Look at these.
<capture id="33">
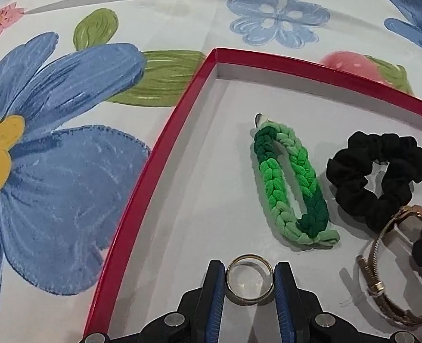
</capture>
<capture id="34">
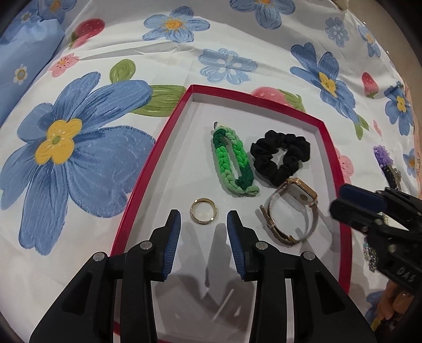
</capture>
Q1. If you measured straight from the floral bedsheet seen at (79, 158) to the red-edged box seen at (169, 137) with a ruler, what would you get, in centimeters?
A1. 11

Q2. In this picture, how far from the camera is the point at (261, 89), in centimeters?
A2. 24

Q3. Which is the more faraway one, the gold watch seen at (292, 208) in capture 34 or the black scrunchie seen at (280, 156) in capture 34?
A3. black scrunchie

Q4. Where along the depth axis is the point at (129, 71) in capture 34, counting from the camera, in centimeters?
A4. 21

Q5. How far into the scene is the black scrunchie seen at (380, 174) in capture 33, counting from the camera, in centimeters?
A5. 15

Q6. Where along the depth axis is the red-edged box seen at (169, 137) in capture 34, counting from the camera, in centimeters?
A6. 17

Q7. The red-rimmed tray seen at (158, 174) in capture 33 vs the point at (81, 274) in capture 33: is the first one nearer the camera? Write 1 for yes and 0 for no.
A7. 0

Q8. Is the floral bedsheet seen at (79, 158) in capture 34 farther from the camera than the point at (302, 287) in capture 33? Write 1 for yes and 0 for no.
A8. 1

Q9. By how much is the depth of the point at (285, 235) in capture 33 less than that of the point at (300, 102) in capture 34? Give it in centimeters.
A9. 10

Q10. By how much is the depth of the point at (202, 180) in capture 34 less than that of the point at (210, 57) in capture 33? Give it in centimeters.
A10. 4

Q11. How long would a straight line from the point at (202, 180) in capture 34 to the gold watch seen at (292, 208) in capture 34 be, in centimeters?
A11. 10

